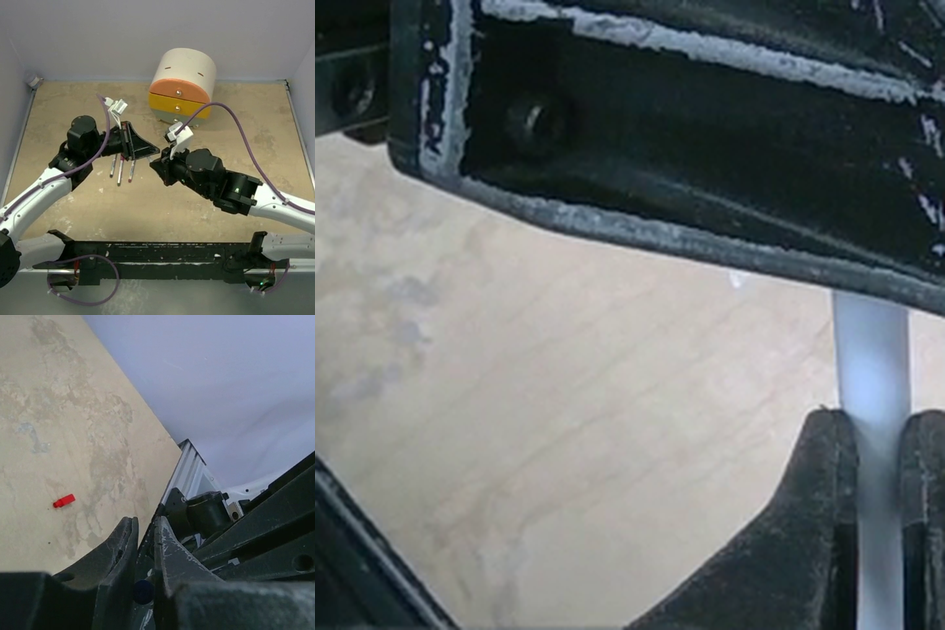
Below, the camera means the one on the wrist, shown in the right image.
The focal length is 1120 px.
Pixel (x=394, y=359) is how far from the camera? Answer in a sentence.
That's 521 mm.

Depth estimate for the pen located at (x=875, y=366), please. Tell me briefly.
About 145 mm.

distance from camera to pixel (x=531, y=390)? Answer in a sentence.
The depth is 484 mm.

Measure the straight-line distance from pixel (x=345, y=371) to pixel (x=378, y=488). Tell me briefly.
59 mm or so.

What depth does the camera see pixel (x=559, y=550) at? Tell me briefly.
Looks like 452 mm.

